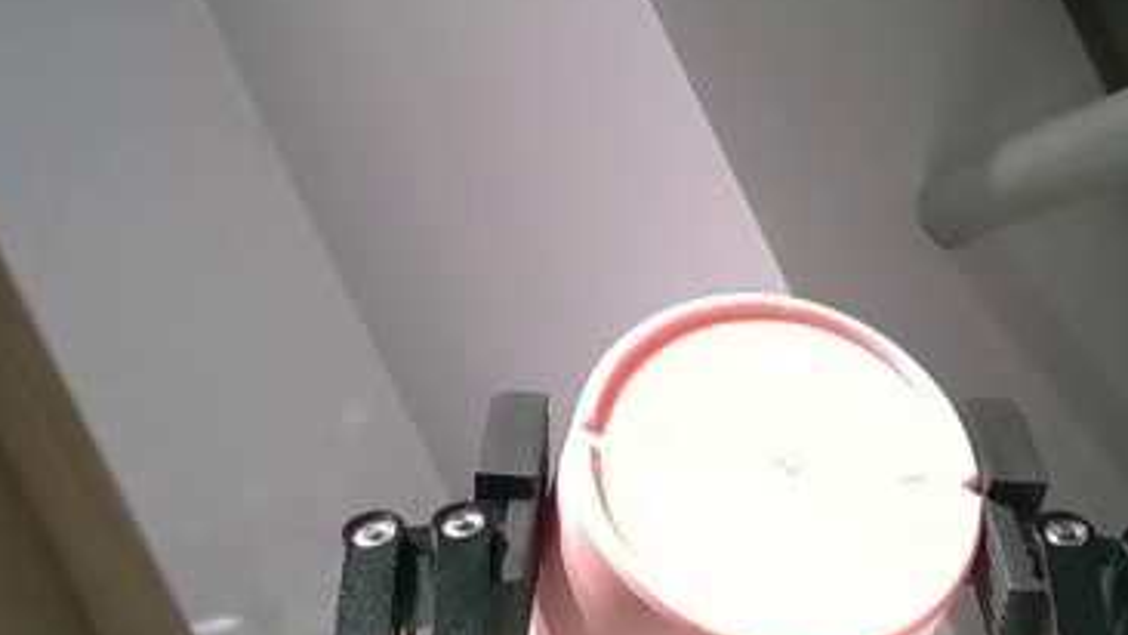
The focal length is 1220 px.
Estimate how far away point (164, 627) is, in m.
0.97
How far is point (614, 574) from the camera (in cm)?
14.3
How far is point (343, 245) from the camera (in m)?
1.04
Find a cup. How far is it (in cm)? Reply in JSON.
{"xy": [772, 510], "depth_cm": 15.0}
